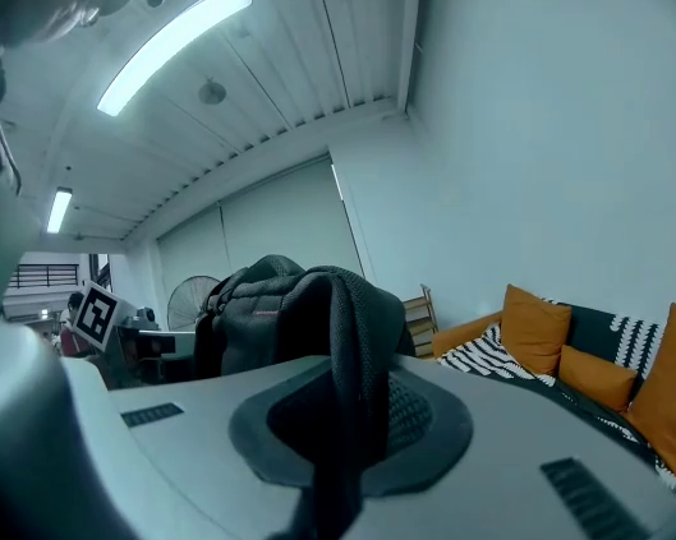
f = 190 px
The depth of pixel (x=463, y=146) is 1.12 m.
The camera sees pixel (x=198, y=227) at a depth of 2.61 m.
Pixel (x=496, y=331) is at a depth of 1.00 m.
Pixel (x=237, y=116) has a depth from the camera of 1.59 m.
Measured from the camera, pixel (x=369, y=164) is 1.87 m away.
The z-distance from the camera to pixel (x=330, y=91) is 1.54 m.
